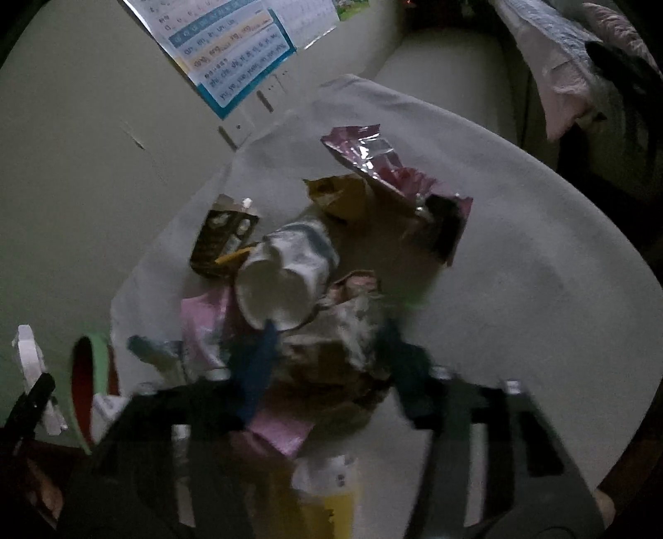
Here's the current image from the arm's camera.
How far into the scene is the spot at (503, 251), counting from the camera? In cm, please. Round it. The depth is 15 cm.
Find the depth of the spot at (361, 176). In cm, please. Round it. Looks like 17 cm.
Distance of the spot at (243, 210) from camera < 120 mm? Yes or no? no
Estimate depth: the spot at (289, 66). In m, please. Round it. Estimated at 0.65 m.
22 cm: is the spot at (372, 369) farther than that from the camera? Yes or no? no
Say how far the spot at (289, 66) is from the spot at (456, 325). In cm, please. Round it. Around 88 cm.
